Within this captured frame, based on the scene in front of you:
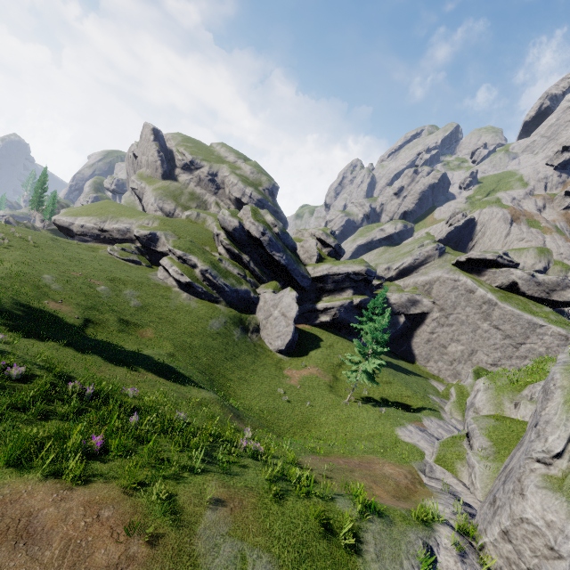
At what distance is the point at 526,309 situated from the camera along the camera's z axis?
142 ft

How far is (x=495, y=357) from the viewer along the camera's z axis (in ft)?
137

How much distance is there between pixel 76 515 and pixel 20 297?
72.3 feet

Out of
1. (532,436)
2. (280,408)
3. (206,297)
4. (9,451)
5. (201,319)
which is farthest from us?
(206,297)

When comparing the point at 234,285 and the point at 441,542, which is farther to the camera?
the point at 234,285

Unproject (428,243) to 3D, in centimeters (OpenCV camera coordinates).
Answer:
(3429, -987, 6794)

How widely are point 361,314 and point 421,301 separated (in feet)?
38.1

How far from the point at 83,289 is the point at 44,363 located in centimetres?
1538

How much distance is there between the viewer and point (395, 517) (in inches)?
402

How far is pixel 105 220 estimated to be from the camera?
157ft

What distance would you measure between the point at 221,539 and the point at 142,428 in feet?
22.0

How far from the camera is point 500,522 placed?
979cm

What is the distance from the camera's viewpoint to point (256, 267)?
46.4m

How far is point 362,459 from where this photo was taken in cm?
1847

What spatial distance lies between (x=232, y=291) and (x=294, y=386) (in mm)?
16541

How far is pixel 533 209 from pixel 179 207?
3483 inches

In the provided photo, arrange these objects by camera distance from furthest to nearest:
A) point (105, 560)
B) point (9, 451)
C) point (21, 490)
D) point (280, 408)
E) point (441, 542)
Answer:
1. point (280, 408)
2. point (441, 542)
3. point (9, 451)
4. point (21, 490)
5. point (105, 560)

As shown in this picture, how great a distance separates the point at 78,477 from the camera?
7.76m

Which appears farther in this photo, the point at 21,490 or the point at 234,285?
the point at 234,285

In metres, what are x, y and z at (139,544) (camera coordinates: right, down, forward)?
(-3.34, 5.96, 6.54)

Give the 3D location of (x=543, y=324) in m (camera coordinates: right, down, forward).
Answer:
(34.89, 5.35, 38.44)

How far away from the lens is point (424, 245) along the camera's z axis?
221 feet

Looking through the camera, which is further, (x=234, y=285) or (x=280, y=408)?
(x=234, y=285)
